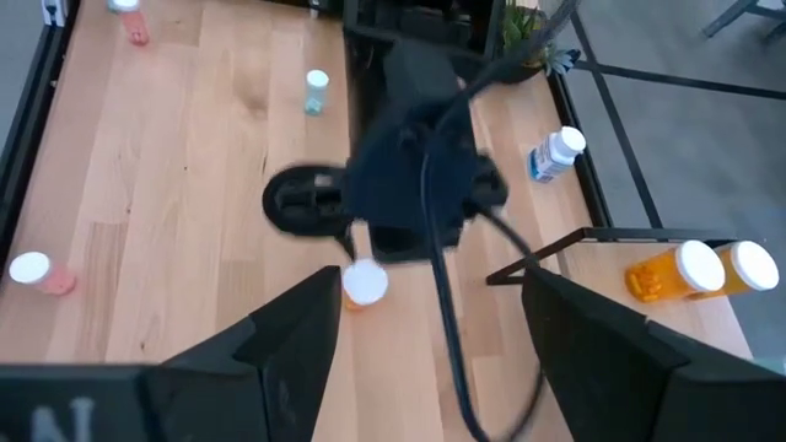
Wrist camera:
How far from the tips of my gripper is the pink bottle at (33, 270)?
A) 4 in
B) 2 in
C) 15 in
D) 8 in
C

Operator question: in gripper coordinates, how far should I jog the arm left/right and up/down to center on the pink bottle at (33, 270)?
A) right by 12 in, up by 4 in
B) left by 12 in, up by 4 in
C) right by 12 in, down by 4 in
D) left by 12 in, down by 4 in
D

